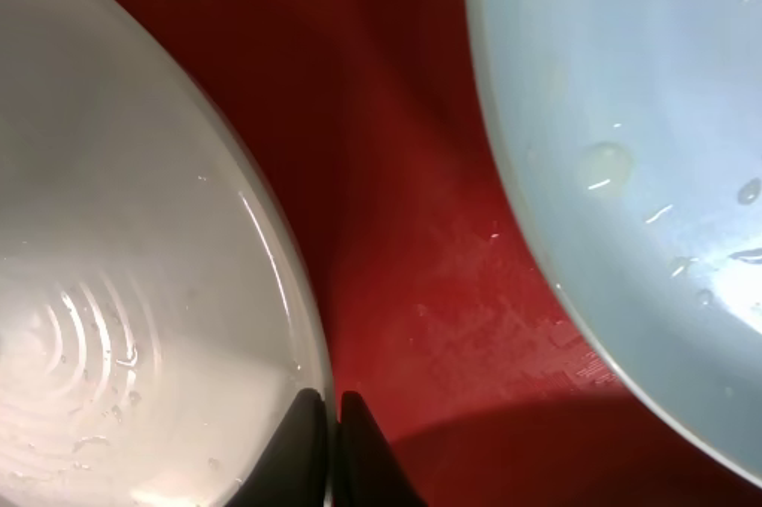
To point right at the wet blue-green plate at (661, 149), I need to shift 5.0 cm to the right and 5.3 cm up.
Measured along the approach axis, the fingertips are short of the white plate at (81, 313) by 2.5 cm.
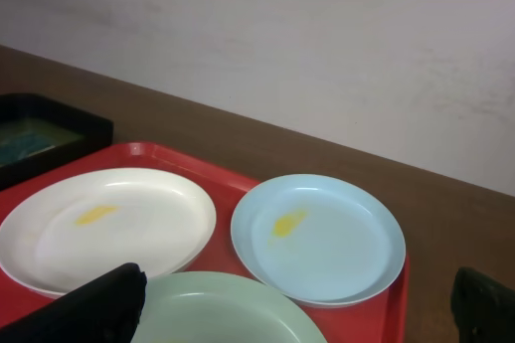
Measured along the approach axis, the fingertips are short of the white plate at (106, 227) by 19.8 cm.
